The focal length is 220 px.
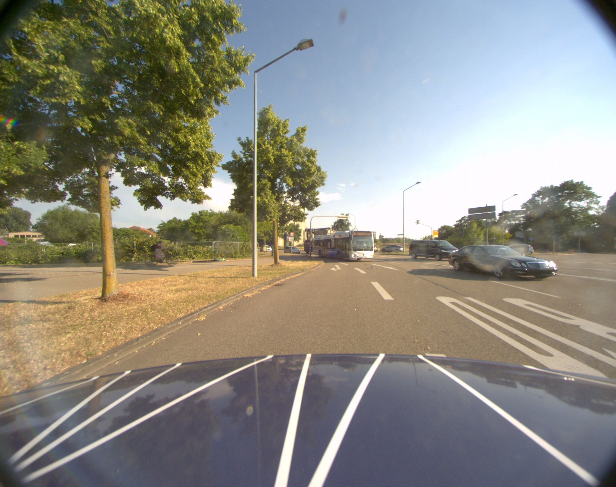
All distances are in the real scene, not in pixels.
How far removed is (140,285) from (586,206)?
4084 inches

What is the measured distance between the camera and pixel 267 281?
932 centimetres

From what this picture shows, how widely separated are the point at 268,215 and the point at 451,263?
10.8 metres

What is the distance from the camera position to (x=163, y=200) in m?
7.22

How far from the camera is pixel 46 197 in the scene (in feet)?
17.1

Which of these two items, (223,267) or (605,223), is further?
(605,223)

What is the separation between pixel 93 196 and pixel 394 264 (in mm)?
18265

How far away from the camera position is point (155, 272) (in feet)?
38.8

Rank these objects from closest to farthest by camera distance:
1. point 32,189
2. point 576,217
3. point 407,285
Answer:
point 32,189
point 407,285
point 576,217

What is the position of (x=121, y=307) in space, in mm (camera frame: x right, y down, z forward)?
(-4545, 1479, 5244)

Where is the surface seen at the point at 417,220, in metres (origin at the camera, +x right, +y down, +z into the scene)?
(19.70, -4.57, 39.21)

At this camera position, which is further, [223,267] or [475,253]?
[223,267]

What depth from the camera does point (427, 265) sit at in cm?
1669

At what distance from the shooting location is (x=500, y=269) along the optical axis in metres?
9.43

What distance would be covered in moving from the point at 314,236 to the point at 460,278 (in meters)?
21.7

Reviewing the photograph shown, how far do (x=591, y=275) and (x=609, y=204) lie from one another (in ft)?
225

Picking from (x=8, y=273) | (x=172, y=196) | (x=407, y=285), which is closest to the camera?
(x=172, y=196)

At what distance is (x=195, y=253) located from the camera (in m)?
22.3

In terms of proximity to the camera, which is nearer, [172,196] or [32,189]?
[32,189]

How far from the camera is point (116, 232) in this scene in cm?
6939

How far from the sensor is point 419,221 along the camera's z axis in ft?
129

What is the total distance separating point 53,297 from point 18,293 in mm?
1777

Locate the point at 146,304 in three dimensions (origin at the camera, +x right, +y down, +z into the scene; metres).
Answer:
(-4.27, 1.53, 5.66)
